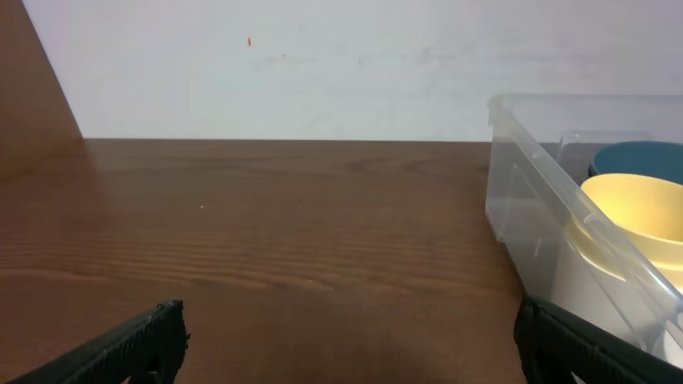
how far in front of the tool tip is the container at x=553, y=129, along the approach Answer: Moving straight along its axis, the tool tip reaches the level of the container at x=553, y=129 after 30 centimetres.
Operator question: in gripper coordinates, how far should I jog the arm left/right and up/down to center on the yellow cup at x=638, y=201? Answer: The alignment correction needed for the yellow cup at x=638, y=201 in the gripper frame is 20 centimetres right and 4 centimetres down.
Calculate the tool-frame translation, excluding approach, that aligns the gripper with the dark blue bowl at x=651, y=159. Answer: To line the gripper up with the dark blue bowl at x=651, y=159 in its own frame, it should move 32 centimetres right and 5 centimetres down.
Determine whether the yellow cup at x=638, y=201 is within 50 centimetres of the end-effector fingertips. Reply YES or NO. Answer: YES
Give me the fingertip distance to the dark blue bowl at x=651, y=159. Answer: The distance from the fingertips to the dark blue bowl is 42 centimetres.
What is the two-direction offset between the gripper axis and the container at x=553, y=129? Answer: To center the container at x=553, y=129 on the tool axis, the gripper moves 23 centimetres right and 3 centimetres down.
